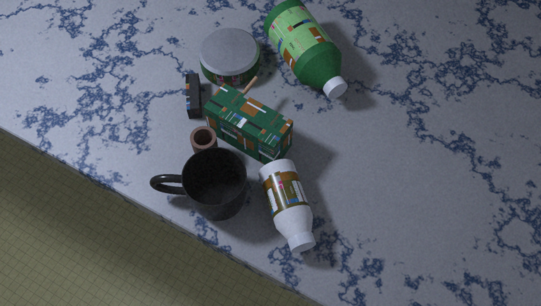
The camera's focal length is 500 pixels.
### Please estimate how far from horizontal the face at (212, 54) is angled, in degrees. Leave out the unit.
0

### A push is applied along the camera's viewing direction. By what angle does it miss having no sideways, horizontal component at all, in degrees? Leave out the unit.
28

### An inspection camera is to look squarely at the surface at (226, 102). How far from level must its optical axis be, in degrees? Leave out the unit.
90

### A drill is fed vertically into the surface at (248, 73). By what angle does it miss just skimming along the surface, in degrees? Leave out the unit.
1

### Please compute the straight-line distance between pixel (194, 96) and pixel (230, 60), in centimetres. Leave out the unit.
7.1

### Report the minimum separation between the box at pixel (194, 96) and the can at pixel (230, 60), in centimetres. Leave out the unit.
1.0

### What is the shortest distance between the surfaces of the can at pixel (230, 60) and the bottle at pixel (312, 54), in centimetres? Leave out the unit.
1.9

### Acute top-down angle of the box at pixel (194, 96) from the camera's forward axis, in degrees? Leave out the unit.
5

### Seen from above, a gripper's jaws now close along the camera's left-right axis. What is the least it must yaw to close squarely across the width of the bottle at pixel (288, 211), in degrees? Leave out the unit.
17

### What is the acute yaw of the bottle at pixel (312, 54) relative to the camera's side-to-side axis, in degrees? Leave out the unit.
62

